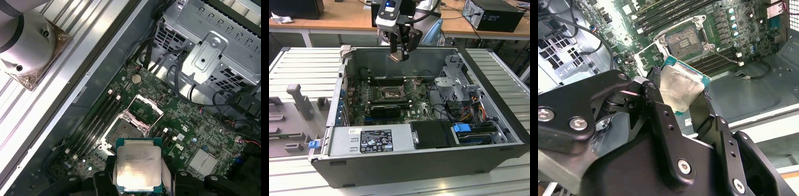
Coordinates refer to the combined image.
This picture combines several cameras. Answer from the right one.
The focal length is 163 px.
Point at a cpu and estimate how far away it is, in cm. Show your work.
Location: (681, 87)
Endpoints: (661, 70), (696, 98)
Apparent span = sqrt((696 - 661)^2 + (98 - 70)^2) = 45 px
True span: about 4.2 cm
Depth = focal length * true span / apparent span = 163 * 4.2 / 45 = 15.2 cm
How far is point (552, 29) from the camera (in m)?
0.234
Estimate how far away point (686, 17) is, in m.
0.281
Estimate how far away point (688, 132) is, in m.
0.255
